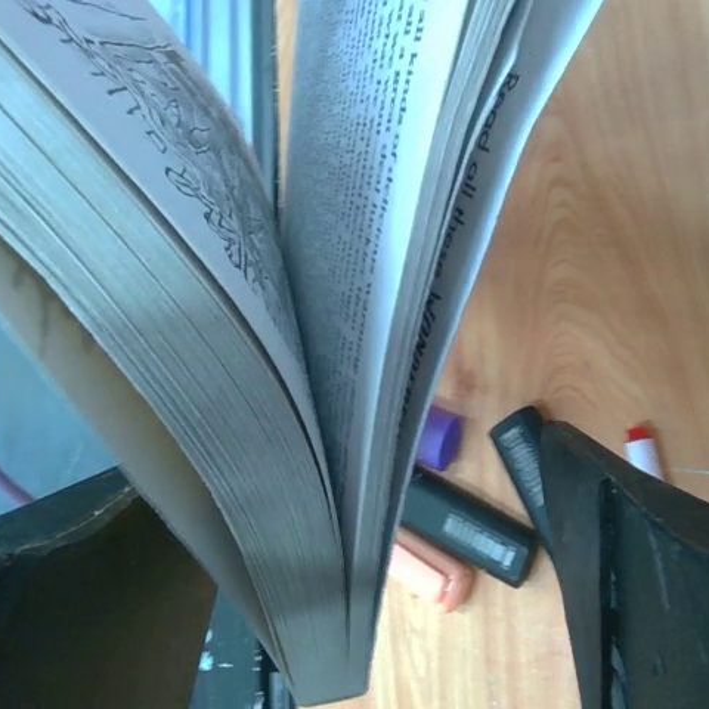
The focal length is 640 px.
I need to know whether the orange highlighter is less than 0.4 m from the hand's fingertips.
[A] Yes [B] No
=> [A]
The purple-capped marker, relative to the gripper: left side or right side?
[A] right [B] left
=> [A]
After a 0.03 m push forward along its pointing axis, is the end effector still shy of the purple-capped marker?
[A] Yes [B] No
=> [A]
